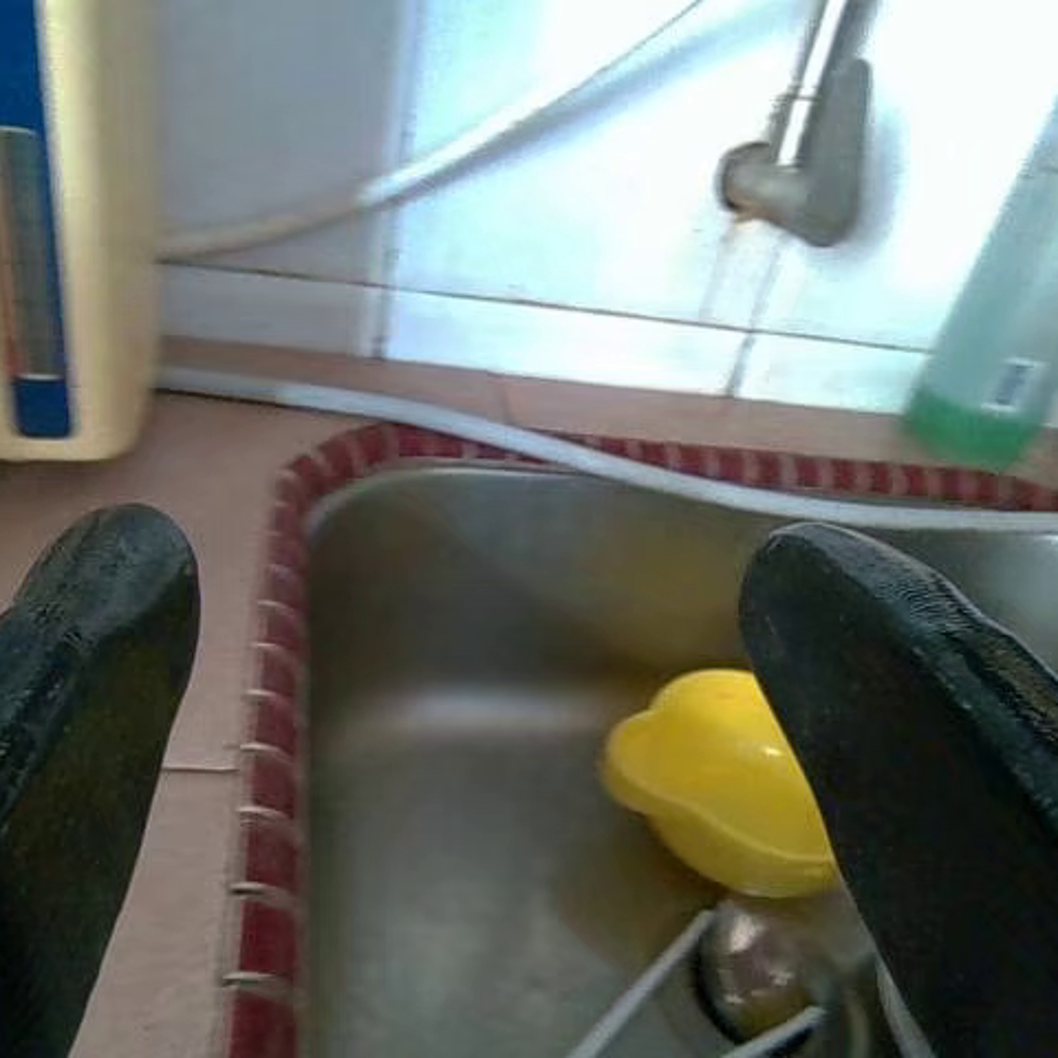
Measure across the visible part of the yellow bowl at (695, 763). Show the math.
Real size: about 9.5 cm
Edges: (660, 692), (761, 893)
Size in pixels = sqrt((761 - 660)^2 + (893 - 692)^2) = 225 px
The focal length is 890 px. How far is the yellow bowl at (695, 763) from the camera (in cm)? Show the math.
Distance from the camera = focal length * real size / size in pixels = 890 * 9.5 / 225 = 37.6 cm
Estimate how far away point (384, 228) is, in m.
0.412
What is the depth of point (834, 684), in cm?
8.6
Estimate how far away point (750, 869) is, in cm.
36.5
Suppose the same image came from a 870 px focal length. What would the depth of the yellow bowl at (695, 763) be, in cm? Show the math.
Distance from the camera = focal length * real size / size in pixels = 870 * 9.5 / 225 = 36.7 cm
